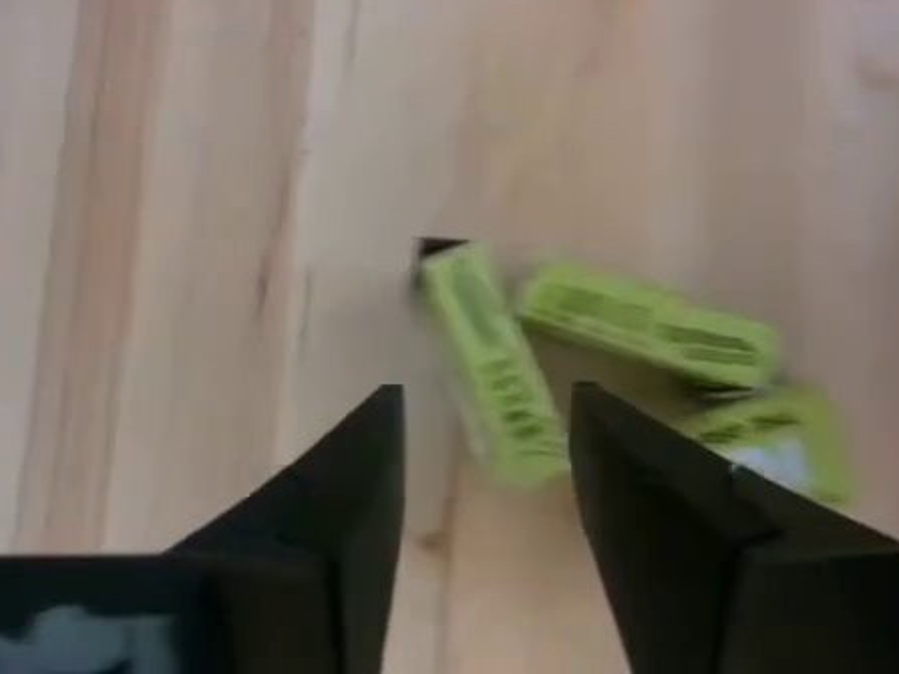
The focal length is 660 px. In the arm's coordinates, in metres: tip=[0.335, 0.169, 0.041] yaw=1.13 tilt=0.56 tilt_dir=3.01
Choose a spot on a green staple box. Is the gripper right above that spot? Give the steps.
Green staple box: pixel (515, 431)
Where the gripper would land: (516, 423)
Gap right in the image ≈ 0.000 m
Gap up in the image ≈ -0.002 m
Image right, in the arm's axes = (cos(yaw), sin(yaw)) = (cos(1.13), sin(1.13)) = (0.427, 0.904)
Image up, in the arm's axes = (-sin(yaw), cos(yaw)) = (-0.904, 0.427)
Move = gap right · image right + gap up · image up = 0.000 · (0.427, 0.904) + (-0.002) · (-0.904, 0.427) = (0.002, -0.001) m
Target = tip + move = (0.335, 0.169) + (0.002, -0.001) = (0.337, 0.168) m
Length of the move = √(0.002² + (-0.001)²) = 0.002 m
Lined up (within 0.02 m)? 0.002 < 0.02, so yes
